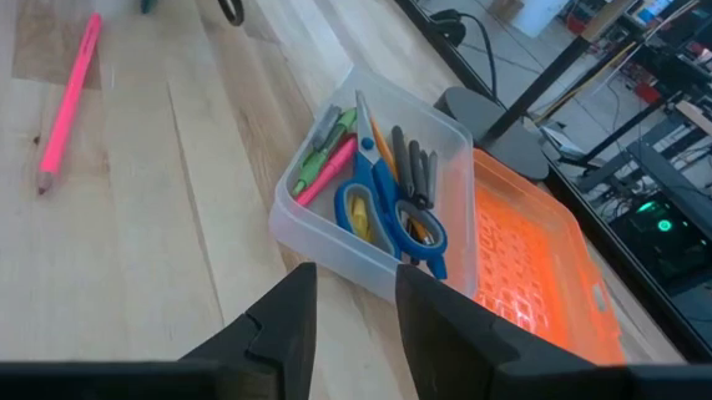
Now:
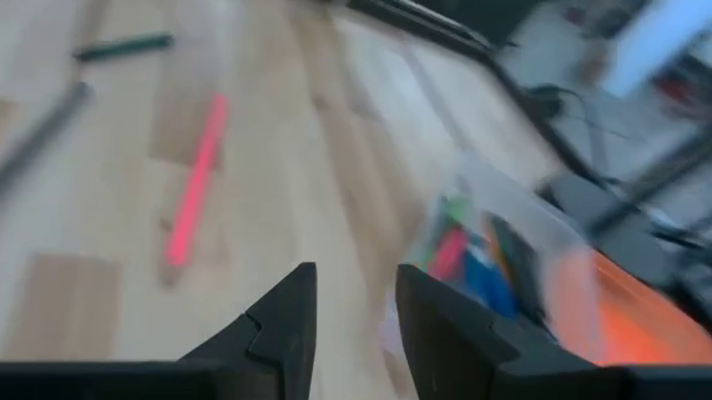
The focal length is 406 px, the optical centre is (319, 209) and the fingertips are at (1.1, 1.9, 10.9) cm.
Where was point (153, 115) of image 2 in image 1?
[14, 35]
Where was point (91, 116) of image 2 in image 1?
out of view
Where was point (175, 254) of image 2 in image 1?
[47, 166]
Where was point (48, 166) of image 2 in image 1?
out of view
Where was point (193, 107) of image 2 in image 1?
[60, 28]
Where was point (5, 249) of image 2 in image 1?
out of view
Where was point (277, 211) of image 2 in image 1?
[163, 124]
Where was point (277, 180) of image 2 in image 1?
[163, 96]
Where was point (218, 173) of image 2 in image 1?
[97, 91]
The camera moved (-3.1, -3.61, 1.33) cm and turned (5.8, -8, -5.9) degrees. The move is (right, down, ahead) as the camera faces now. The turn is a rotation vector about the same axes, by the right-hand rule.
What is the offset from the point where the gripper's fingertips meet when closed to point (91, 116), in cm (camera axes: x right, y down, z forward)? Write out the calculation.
Match in image 1: out of view, so can't triangulate
Depth by eye ~ 24.7 cm
Right of the camera = (x - centre x) * depth / focal length = (91 - 319) * 24.7 / 406 = -13.9 cm
Down from the camera = (y - centre y) * depth / focal length = (116 - 209) * 24.7 / 406 = -5.7 cm
From the fingertips = (right, down, depth) - fingertips = (-13.9, -5.7, 24.7) - (1.1, 1.9, 10.9) = (-15.0, -7.6, 13.8) cm
Is that point where the fingertips would close? no
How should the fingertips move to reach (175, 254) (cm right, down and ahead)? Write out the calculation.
Match in image 1: (47, 166)
Lens distortion: small
With the camera's turn undone = (47, 166) rotated by (-5.8, 8, 5.9) degrees = (127, 186)
Parallax in y = 186 - 254 = -68 px
Pixels from centre = 186 - 209 = -23 px
Depth = (focal length * move down - pixels from centre * move ahead) / parallax = (406 * (-3.61) - (-23) * 1.33) / (-68) = (-1465.66 - (-30.59)) / (-68) = -1435.07 / (-68) = 21.1 cm
Right of the camera = (x - centre x) * depth / focal length = (175 - 319) * 21.1 / 406 = -7.5 cm
Down from the camera = (y - centre y) * depth / focal length = (254 - 209) * 21.1 / 406 = 2.3 cm
From the fingertips = (right, down, depth) - fingertips = (-7.5, 2.3, 21.1) - (1.1, 1.9, 10.9) = (-8.6, 0.4, 10.2) cm
Is that point where the fingertips would close? no
